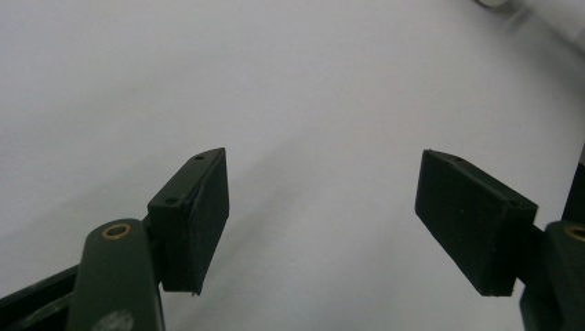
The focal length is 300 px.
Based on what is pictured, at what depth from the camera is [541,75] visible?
0.970 feet

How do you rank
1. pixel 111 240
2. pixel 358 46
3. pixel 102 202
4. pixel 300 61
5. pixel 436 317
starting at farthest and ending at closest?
1. pixel 358 46
2. pixel 300 61
3. pixel 436 317
4. pixel 102 202
5. pixel 111 240

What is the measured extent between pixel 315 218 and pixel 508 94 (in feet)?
0.747

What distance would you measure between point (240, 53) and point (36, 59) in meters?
0.110

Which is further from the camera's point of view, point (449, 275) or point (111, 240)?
point (449, 275)

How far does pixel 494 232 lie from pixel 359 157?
11.9 cm

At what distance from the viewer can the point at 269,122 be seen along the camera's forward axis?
0.181 m

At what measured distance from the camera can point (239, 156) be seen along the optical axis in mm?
166

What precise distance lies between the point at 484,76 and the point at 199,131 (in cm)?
25.4

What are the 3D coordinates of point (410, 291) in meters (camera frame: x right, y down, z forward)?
(0.064, 0.068, 0.161)

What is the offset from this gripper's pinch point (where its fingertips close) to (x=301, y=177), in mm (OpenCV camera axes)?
(-5, 5, 60)

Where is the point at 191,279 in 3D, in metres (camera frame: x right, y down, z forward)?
(-0.024, 0.027, 0.071)

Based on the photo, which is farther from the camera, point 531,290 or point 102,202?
point 102,202

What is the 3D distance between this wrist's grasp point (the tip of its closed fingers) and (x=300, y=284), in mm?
67

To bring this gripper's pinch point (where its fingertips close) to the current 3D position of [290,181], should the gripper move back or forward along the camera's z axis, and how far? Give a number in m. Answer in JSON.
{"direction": "forward", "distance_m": 0.057}

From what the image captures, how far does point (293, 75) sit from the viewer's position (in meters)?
0.202

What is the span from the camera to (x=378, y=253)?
16.6 centimetres

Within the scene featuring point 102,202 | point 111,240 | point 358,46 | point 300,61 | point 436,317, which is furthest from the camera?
point 358,46

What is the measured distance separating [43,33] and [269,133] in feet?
0.442

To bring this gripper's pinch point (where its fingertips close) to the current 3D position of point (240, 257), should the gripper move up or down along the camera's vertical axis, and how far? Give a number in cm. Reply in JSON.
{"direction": "down", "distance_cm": 4.2}

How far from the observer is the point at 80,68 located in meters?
0.161

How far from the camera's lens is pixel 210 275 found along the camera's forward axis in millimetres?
137

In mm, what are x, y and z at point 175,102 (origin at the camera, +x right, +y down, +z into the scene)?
(-66, -36, 168)

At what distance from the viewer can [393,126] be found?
0.687ft

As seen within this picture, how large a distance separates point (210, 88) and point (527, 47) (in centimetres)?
33.1

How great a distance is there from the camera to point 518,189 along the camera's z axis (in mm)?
218
